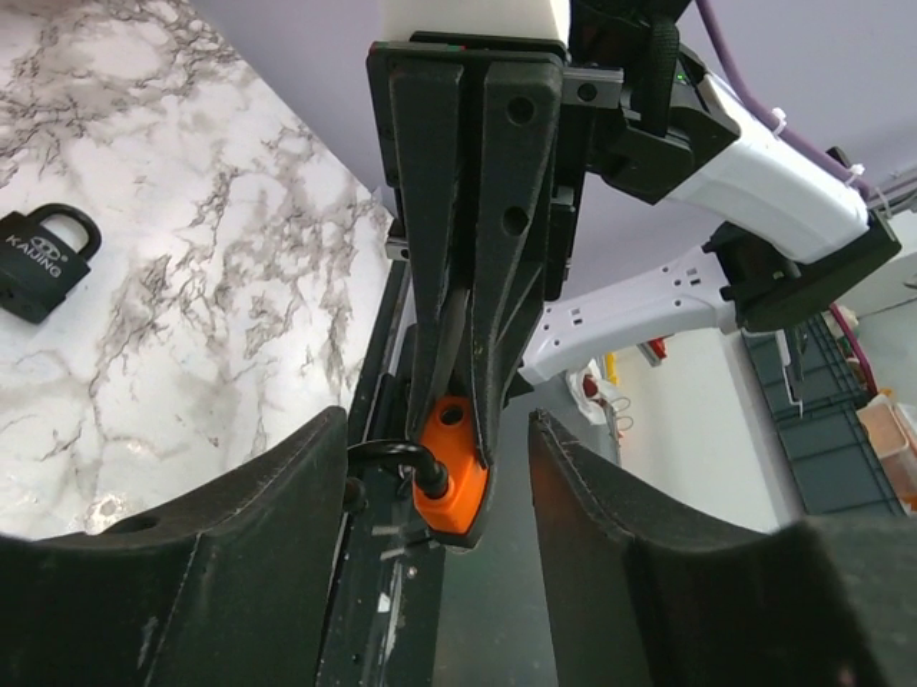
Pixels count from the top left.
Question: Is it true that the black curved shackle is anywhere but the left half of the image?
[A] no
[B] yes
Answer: [A]

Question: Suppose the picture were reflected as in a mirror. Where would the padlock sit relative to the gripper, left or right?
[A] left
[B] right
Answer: [B]

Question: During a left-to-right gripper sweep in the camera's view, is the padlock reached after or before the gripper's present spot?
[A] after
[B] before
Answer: [B]

